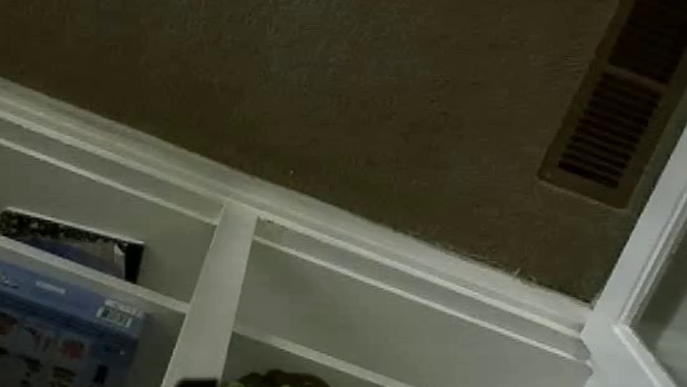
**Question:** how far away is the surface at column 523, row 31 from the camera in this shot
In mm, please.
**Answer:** Around 1208 millimeters.

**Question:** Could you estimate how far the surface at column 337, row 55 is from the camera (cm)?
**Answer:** 122.5 centimeters, roughly.

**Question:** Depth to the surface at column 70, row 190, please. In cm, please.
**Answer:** Close to 118.2 centimeters.

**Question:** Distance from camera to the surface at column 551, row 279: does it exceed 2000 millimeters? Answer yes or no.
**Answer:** No

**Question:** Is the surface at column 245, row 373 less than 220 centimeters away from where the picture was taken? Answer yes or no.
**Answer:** Yes

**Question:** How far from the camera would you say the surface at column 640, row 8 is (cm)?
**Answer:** The depth is 119.5 centimeters.

